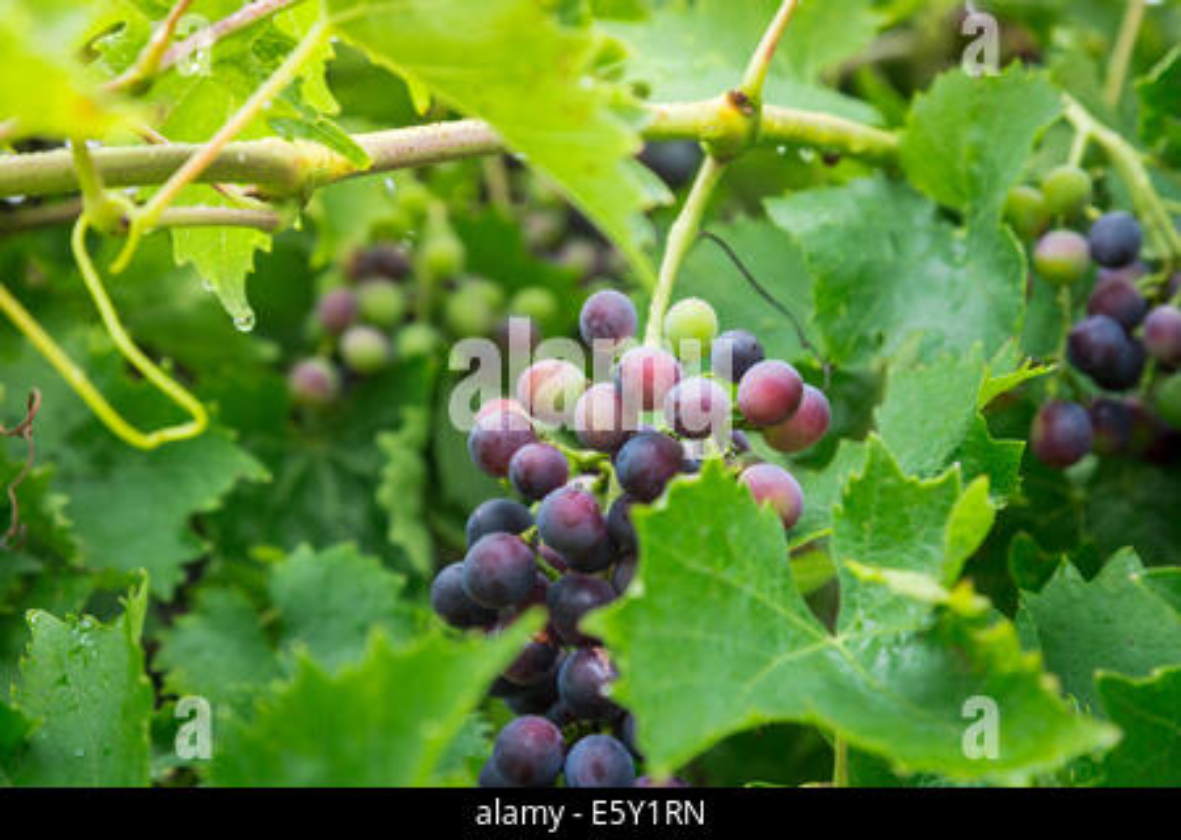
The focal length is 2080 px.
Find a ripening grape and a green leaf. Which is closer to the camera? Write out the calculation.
Ripening grape: pixel (770, 392), depth ≈ 48.3 cm
Green leaf: pixel (804, 670), depth ≈ 42.7 cm
Compare the depths: 42.7 < 48.3
Answer: green leaf
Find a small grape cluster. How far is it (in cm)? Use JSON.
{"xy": [594, 515], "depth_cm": 46.6}
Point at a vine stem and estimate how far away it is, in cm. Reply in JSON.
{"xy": [221, 137], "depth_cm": 43.6}
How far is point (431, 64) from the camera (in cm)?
43.2
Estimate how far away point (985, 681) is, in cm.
42.0
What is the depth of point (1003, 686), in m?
0.414
